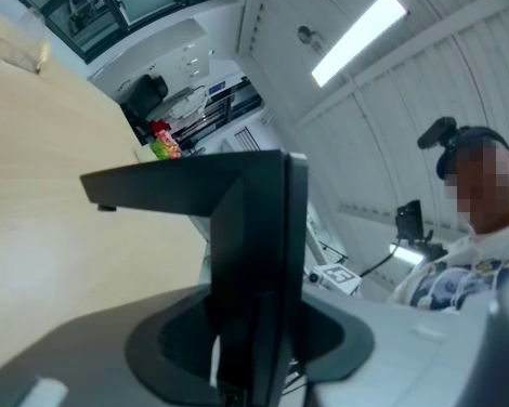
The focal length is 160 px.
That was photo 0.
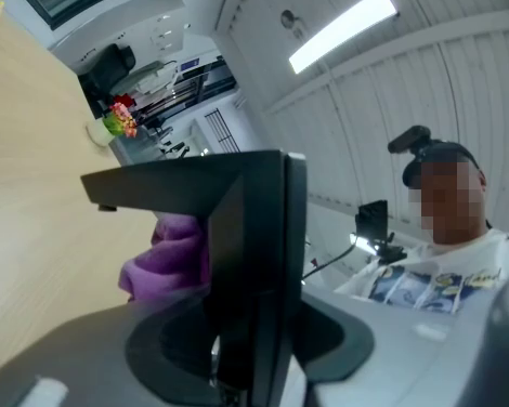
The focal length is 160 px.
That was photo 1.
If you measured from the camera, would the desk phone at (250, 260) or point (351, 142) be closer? Closer: the desk phone at (250, 260)
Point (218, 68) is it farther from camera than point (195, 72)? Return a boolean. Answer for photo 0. True
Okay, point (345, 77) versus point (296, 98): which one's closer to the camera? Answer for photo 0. Point (345, 77) is the nearer one.
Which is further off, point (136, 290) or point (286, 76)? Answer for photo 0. Looks like point (286, 76).
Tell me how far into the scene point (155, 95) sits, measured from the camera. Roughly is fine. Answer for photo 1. I'd say 2.6 m.
